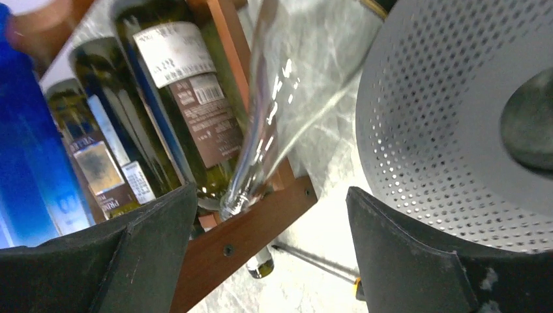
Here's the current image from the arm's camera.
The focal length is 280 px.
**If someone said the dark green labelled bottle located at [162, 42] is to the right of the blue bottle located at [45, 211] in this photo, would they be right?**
Yes.

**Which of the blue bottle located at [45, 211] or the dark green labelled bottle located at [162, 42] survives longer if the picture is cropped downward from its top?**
The blue bottle.

